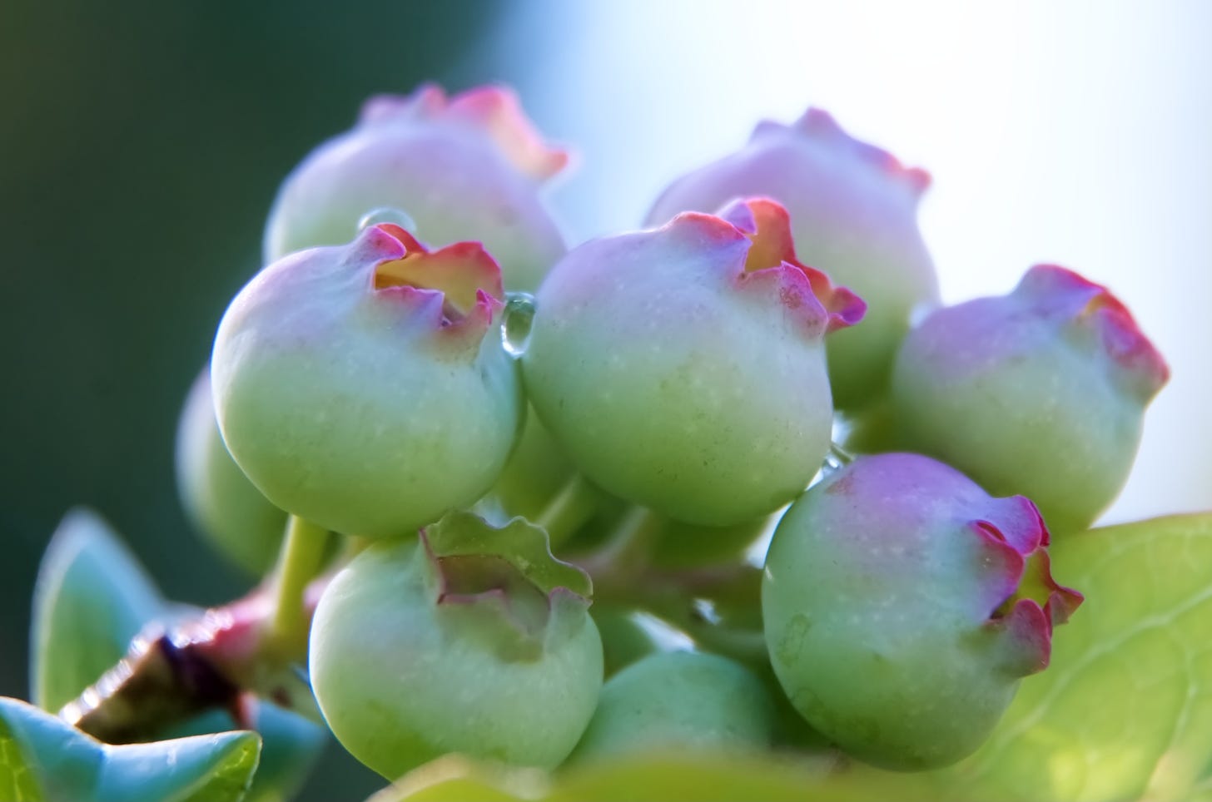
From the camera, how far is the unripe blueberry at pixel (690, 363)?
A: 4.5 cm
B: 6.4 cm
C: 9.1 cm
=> B
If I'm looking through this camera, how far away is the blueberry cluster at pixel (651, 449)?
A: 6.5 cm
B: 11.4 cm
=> A
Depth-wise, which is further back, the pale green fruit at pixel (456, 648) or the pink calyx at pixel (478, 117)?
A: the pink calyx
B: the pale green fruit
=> A
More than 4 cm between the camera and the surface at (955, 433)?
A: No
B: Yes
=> B
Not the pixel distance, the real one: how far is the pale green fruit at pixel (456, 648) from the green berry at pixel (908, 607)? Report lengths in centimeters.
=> 1.5 cm.
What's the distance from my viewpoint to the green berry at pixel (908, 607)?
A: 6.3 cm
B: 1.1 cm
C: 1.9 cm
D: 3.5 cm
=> A
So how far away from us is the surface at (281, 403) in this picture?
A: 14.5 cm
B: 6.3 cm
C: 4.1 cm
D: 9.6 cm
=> B
